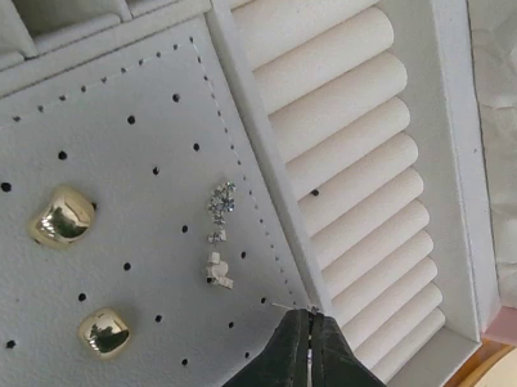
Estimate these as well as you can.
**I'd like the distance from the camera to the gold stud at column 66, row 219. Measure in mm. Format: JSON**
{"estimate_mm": 101}

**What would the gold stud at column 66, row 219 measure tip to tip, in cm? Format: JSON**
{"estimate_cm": 1.2}

